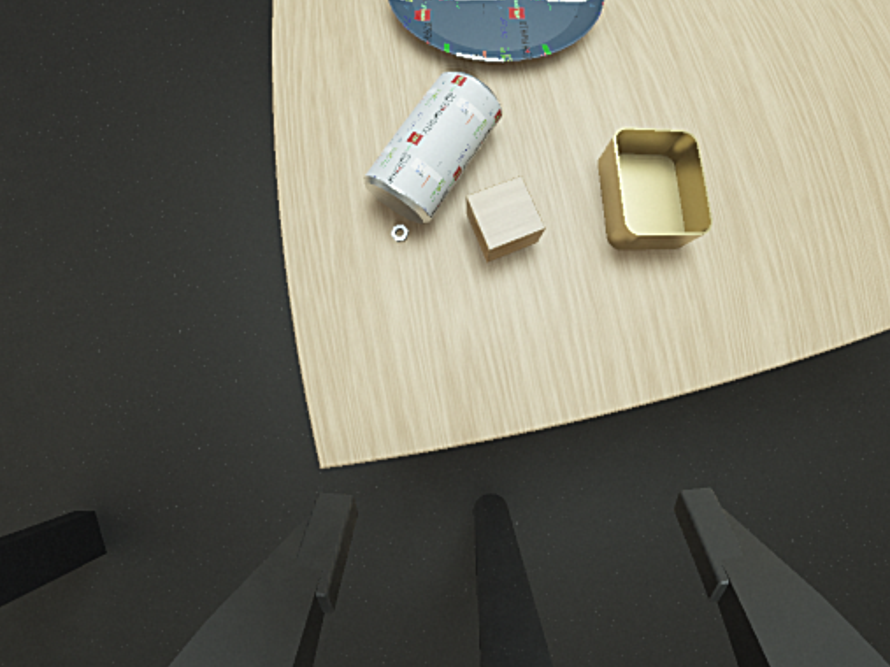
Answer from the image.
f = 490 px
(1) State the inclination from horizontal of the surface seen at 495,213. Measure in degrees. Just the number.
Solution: 0
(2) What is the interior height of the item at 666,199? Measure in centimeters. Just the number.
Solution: 5.3
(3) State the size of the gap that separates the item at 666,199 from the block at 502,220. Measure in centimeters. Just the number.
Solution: 6.4
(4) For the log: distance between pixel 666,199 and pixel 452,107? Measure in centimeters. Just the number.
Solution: 21.5
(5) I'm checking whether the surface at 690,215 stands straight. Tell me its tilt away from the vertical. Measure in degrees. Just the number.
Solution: 2
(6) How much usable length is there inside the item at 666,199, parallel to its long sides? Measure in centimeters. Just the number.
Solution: 9.2
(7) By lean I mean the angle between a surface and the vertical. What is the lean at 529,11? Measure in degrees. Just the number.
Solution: 90
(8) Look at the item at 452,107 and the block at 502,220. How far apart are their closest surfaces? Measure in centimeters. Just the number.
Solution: 1.6
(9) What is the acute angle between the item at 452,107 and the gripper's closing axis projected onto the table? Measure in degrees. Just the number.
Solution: 59
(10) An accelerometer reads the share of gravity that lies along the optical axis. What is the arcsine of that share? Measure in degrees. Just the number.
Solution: 86
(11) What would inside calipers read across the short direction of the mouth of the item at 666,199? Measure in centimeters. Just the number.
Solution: 7.7
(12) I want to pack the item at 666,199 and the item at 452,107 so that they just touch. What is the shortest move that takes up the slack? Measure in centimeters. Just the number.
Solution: 9.5
